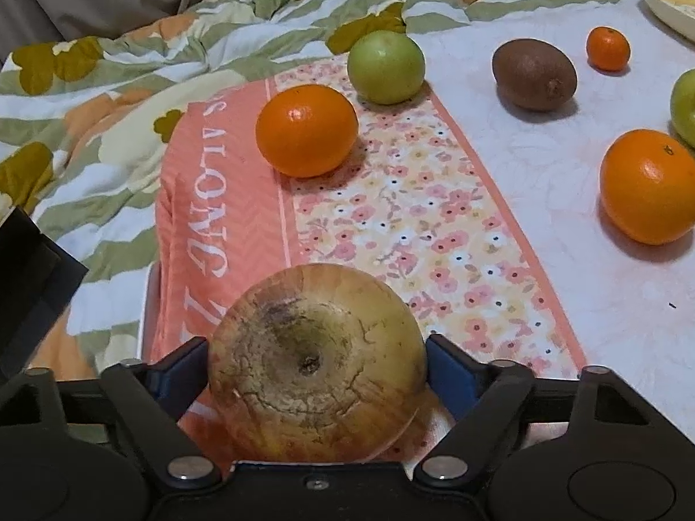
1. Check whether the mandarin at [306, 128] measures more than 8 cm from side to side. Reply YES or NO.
NO
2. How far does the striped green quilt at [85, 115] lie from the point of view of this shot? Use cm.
76.5 cm
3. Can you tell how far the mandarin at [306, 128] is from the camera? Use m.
0.228 m
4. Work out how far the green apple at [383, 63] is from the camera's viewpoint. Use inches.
10.1 in
